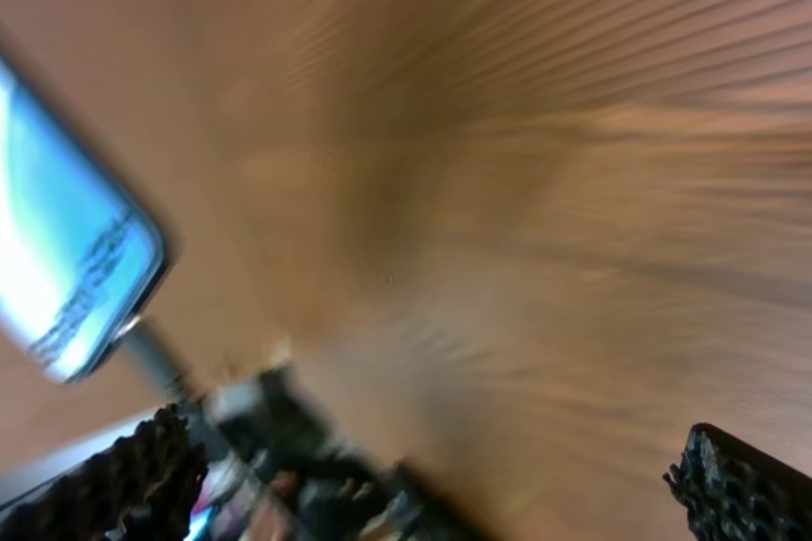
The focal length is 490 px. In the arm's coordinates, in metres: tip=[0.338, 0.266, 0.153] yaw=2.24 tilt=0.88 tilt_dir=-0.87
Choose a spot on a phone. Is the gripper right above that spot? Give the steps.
Phone: pixel (69, 250)
Where the gripper would land: (777, 241)
Offset right in the picture ≈ -0.105 m
Offset up in the picture ≈ 0.019 m
Picture right, in the arm's axes = (cos(yaw), sin(yaw)) = (cos(2.24), sin(2.24)) = (-0.620, 0.784)
Picture up, in the arm's axes = (-sin(yaw), cos(yaw)) = (-0.784, -0.620)
Move = offset right * picture right + offset up * picture up = -0.105 * (-0.620, 0.784) + 0.019 * (-0.784, -0.620) = (0.050, -0.094) m
Goal = tip + move = (0.338, 0.266) + (0.050, -0.094) = (0.388, 0.172) m
Distance to move = sqrt(0.050^2 + (-0.094)^2) = 0.106 m
Lined up (within 0.02 m)? 0.106 >= 0.02, so no
